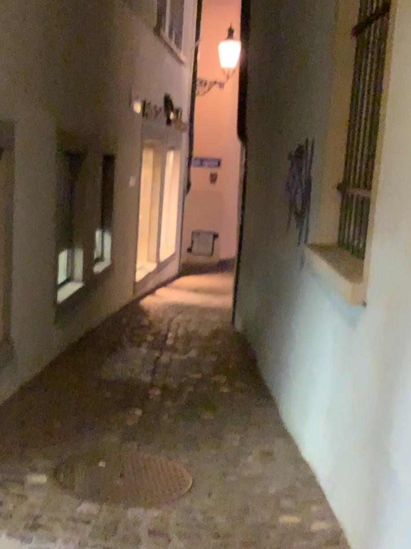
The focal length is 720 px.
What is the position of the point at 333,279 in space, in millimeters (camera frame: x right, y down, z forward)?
(588, 22, 3358)

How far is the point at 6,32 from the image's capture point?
13.3 ft

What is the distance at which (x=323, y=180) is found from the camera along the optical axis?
4012 mm

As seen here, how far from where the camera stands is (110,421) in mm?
4451

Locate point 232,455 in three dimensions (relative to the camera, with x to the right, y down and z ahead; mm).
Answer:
(148, 993, 3977)

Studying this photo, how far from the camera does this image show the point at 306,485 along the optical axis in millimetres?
3542

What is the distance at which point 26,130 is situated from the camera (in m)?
4.51

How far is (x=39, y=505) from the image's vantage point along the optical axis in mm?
3113

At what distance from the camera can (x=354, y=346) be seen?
2944 mm

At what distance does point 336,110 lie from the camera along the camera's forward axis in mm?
3846

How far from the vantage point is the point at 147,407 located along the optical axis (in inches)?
189

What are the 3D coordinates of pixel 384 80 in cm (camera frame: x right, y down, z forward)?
(66, -72, 274)
